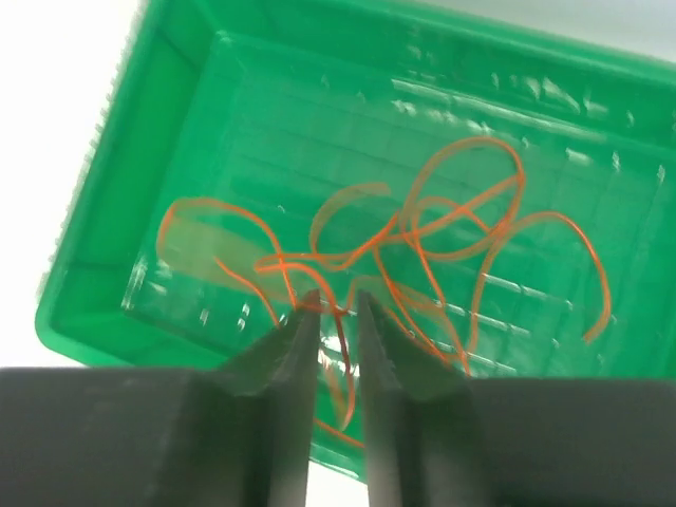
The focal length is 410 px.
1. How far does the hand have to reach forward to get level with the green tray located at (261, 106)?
Around 181mm.
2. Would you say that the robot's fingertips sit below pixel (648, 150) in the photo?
Yes.
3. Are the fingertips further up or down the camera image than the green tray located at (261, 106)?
Down.
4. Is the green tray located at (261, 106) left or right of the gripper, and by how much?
Left 53mm.
